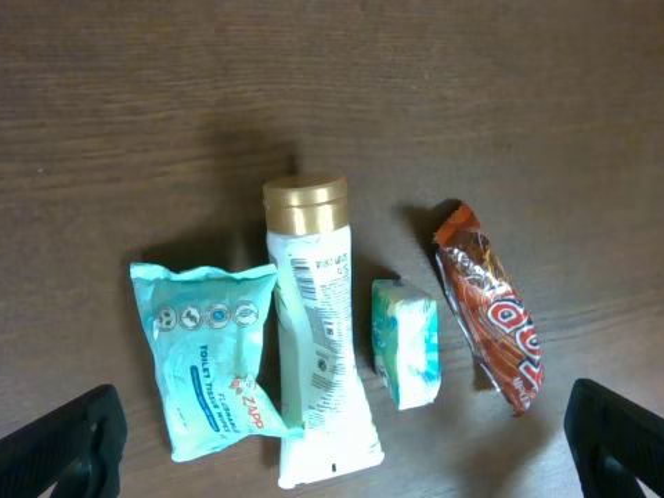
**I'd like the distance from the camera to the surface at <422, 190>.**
Roughly 31.8 cm from the viewpoint.

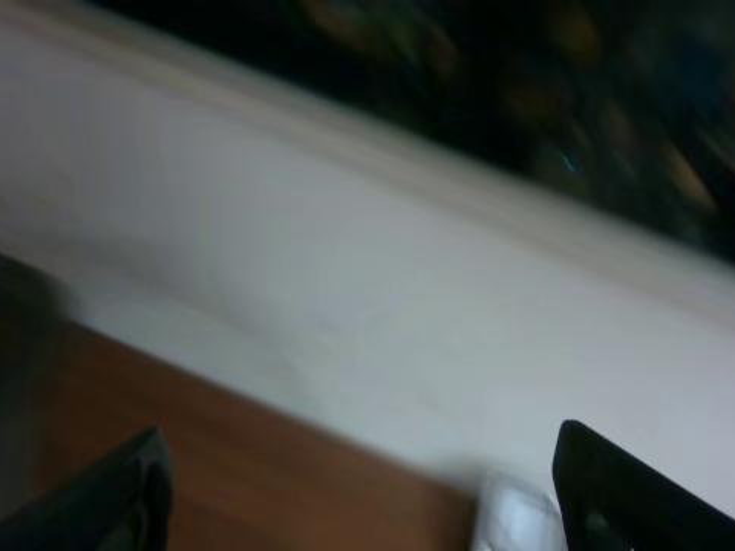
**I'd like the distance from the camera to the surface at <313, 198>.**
Roughly 48.6 cm from the viewpoint.

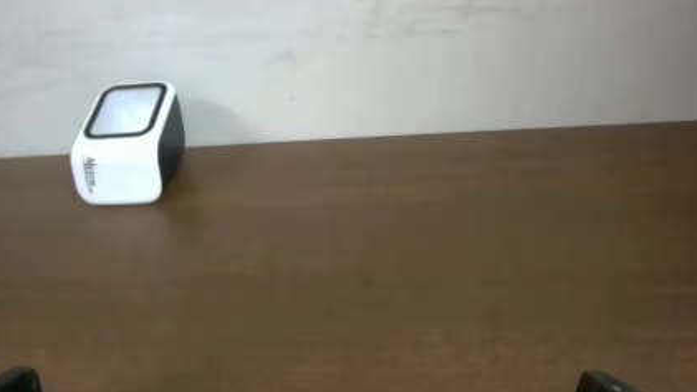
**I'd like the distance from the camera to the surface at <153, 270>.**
Roughly 42.1 cm from the viewpoint.

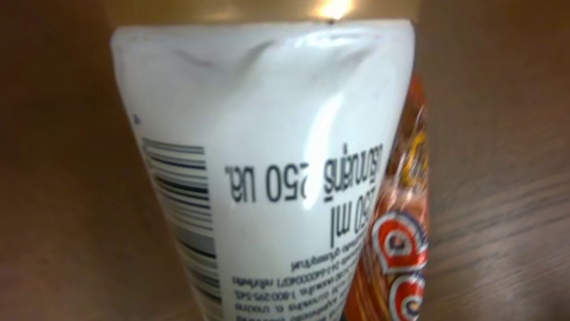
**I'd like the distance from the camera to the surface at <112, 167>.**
Roughly 17.1 cm from the viewpoint.

